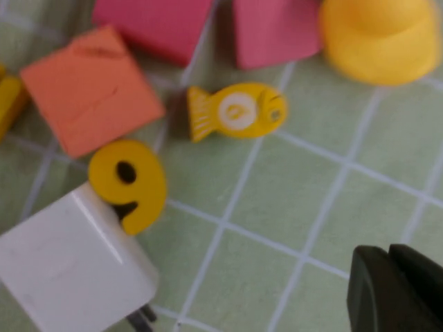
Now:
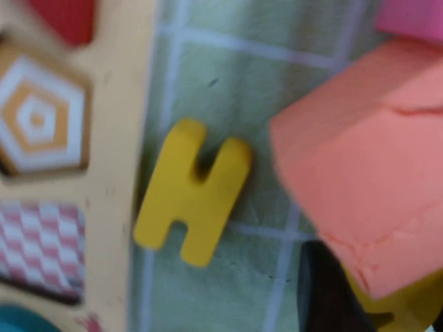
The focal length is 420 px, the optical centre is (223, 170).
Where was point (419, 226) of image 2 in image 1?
[90, 121]
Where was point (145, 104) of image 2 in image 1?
out of view
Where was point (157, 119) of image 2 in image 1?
out of view
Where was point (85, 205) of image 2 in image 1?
out of view
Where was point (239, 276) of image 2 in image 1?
[10, 186]
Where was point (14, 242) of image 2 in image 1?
out of view
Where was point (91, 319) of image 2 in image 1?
out of view
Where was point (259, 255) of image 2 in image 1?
[27, 173]
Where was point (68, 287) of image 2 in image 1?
out of view
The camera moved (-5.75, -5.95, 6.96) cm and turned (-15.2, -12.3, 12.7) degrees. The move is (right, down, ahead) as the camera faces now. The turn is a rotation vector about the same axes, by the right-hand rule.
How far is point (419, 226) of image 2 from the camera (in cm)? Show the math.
Match in image 1: (90, 121)
Lens distortion: small
Without the rotation = (90, 121) rotated by (15.2, 12.3, -12.7) degrees = (159, 29)
Parallax in x = 159 - 419 = -260 px
Pixels from centre = 159 - 223 = -64 px
Depth = (focal length * move right - pixels from centre * move ahead) / parallax = (420 * (-5.75) - (-64) * 6.96) / (-260) = (-2415 - (-445.44)) / (-260) = -1969.56 / (-260) = 7.6 cm
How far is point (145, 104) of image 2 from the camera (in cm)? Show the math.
Match in image 1: out of view, so can't triangulate
Estimated depth ~ 10.6 cm
